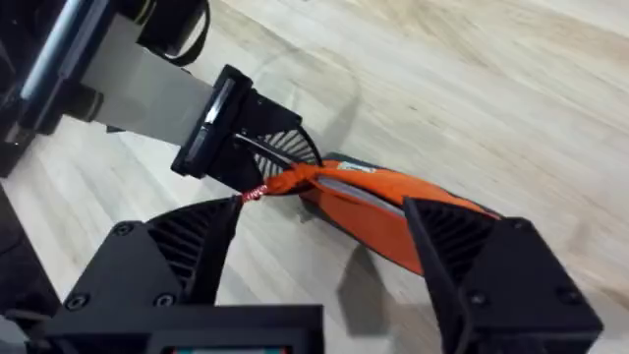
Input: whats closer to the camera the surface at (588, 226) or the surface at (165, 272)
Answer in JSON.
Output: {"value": "surface at (165, 272)"}
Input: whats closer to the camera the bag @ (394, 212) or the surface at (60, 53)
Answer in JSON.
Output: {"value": "surface at (60, 53)"}
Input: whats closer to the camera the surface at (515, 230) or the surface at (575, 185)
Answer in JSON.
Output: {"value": "surface at (515, 230)"}
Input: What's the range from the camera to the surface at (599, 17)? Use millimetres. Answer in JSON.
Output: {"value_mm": 379}
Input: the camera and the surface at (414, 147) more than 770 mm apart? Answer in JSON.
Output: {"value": false}
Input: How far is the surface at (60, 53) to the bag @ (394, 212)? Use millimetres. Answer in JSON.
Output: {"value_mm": 253}
